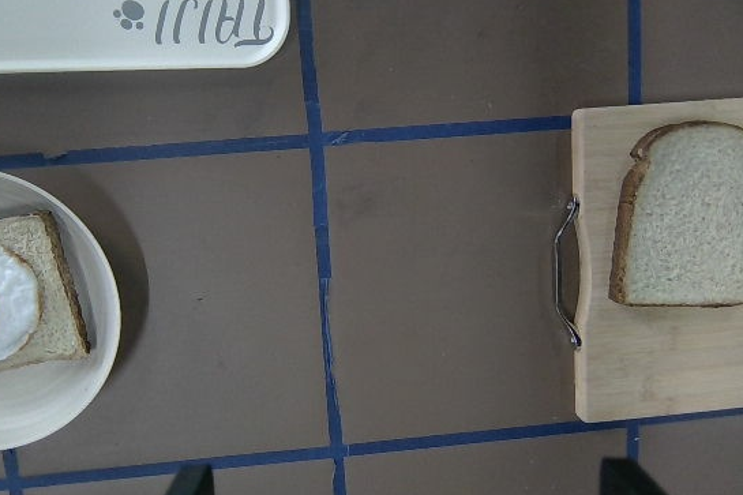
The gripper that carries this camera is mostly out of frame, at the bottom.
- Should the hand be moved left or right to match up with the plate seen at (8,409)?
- left
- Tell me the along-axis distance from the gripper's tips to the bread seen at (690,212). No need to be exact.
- 12 inches
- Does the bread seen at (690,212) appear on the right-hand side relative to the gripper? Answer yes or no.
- yes
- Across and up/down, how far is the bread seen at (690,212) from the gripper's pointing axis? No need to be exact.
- right 9 inches, up 2 inches
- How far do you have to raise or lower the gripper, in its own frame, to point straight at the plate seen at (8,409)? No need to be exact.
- down 4 inches
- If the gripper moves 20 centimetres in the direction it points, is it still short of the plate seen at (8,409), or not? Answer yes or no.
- yes
